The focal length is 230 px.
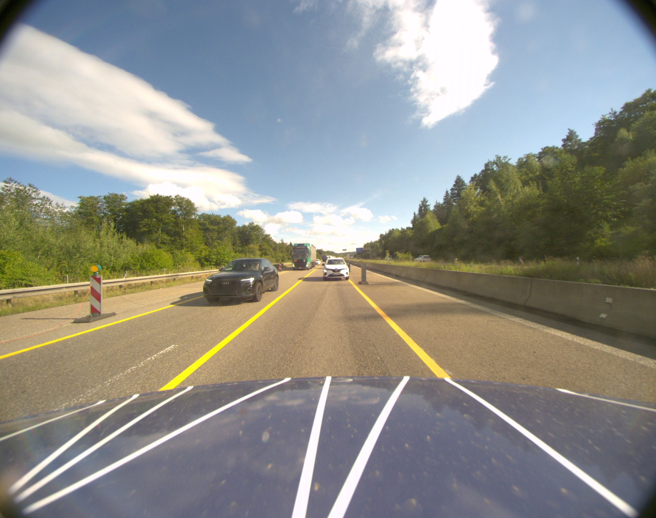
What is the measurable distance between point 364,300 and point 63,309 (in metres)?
11.1

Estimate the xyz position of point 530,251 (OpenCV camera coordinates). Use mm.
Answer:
(26346, -1326, 30127)

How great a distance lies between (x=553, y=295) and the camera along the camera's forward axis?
226 inches

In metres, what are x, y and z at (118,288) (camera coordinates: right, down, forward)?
(-10.56, 1.37, 11.56)

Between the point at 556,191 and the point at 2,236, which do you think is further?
the point at 556,191

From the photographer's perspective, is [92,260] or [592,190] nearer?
[92,260]

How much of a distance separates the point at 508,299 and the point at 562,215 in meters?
32.0

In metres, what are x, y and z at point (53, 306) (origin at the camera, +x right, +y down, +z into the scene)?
(-10.04, 1.63, 8.38)

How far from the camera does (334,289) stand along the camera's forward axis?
40.2 ft

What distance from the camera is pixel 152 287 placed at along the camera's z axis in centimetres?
1346

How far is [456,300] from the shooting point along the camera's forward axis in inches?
334

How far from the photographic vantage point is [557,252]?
2780 centimetres

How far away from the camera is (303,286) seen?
14036 millimetres

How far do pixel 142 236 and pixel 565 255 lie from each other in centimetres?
9437

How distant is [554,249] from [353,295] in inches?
1258

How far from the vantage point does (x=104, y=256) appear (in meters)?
25.7

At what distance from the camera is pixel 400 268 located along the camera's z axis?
1889 cm

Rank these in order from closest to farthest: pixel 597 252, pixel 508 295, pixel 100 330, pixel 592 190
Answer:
pixel 100 330
pixel 508 295
pixel 597 252
pixel 592 190

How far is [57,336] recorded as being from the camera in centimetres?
538

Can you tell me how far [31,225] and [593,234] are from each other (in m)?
56.7

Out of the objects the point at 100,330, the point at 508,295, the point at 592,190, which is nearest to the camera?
the point at 100,330

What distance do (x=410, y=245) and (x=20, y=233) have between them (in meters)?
81.2

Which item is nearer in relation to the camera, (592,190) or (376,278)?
(376,278)
